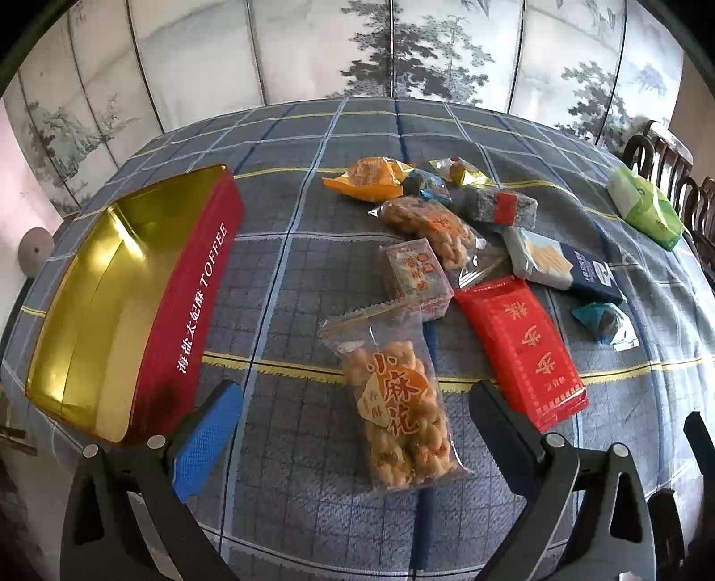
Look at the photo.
Q: Please tell me the depth of the spot at pixel column 376, row 174 as seen from the camera.
A: 0.21 metres
Q: camera to the spot at pixel column 250, row 183 distance pls
A: 0.27 metres
Q: Tell me the distance from the camera to the spot at pixel column 223, row 327.
A: 0.17 metres
Q: Report the depth value at the spot at pixel column 321, row 358.
A: 0.15 metres
Q: Next, the distance between the spot at pixel column 223, row 327 and the spot at pixel column 178, row 205.
A: 0.17 metres
Q: In terms of distance from the camera, does the spot at pixel column 310, row 394 exceed the spot at pixel column 306, row 174? Answer yes or no.
A: no
Q: Is the spot at pixel column 178, row 205 in excess of 0.099 metres from the lens? Answer yes or no.
A: yes
